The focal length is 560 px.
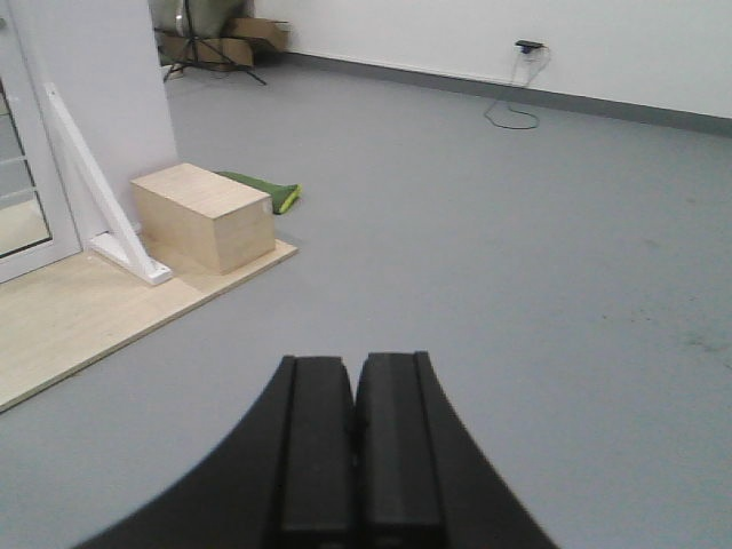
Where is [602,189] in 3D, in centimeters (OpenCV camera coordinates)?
(104.2, -26.3, 240.7)

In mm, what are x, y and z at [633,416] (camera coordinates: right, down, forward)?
(632, 376, 1302)

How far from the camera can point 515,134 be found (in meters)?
3.058

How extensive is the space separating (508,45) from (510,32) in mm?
72

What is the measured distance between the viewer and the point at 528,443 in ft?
4.067

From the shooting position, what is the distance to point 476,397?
4.462ft

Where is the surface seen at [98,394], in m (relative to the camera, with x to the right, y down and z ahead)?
(-0.626, 0.349, 1.395)

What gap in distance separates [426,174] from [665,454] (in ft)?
5.348

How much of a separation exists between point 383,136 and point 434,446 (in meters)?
3.055

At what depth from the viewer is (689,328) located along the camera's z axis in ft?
5.184

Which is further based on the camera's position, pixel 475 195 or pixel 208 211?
pixel 475 195

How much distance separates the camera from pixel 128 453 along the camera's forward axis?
1.237 m

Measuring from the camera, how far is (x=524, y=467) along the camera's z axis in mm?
1187

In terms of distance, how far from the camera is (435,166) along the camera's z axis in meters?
2.685

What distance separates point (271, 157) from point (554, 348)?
5.889 ft

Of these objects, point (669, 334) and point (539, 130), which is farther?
point (539, 130)

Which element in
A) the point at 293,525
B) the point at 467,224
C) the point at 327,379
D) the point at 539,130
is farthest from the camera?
the point at 539,130

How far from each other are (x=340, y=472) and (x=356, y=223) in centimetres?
207.9

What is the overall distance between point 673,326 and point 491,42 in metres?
2.496

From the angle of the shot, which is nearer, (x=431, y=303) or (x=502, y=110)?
(x=431, y=303)

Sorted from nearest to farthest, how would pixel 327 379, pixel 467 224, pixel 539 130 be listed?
pixel 327 379, pixel 467 224, pixel 539 130

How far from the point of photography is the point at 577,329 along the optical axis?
1584mm

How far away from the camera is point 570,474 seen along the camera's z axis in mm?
1171
